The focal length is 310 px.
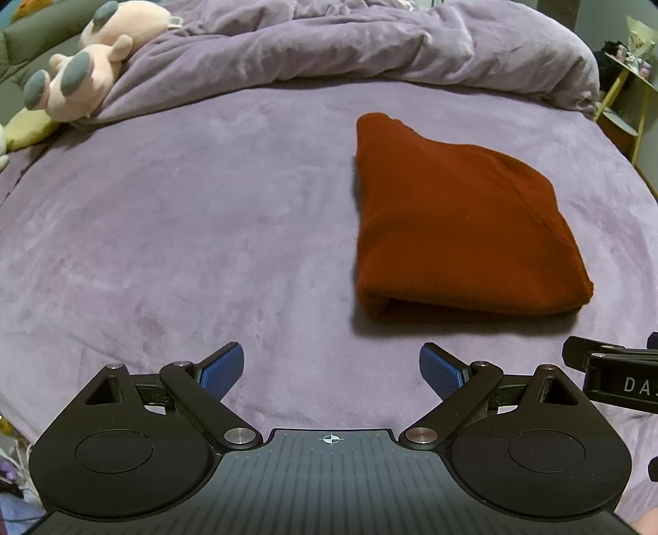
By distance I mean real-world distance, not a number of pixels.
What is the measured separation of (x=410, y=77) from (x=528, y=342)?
0.57 m

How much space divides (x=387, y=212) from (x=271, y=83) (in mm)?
519

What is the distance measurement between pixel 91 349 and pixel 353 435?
0.29 meters

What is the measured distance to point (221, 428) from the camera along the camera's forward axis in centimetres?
6.2

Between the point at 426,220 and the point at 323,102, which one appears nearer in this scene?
the point at 426,220

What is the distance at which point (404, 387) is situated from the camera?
20.7cm

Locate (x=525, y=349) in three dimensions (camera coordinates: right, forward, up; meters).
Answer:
(0.168, 0.217, -0.067)

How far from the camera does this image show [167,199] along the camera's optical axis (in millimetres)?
347

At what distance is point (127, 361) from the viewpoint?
22.1 centimetres

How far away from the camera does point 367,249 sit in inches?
9.08

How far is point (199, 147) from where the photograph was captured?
1.386 ft

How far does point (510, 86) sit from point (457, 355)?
656 millimetres

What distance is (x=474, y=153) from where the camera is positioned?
31.5 cm

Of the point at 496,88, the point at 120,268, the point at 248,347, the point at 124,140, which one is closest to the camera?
the point at 248,347

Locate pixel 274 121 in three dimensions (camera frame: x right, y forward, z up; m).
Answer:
(-0.090, 0.458, 0.245)

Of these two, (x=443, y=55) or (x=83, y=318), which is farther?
(x=443, y=55)

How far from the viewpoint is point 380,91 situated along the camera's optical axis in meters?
0.52
